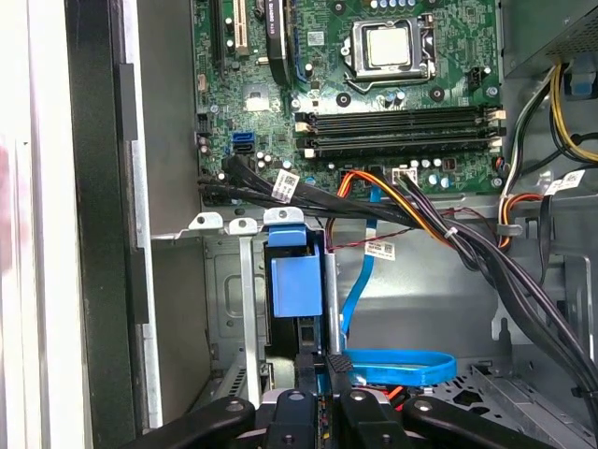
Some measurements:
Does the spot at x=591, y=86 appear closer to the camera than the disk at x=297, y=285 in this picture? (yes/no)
No

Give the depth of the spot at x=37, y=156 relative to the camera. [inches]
13

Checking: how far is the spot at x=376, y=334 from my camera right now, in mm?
325

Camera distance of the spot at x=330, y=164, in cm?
29

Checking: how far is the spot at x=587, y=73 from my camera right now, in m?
0.30

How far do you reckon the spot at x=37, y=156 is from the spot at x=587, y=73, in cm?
48

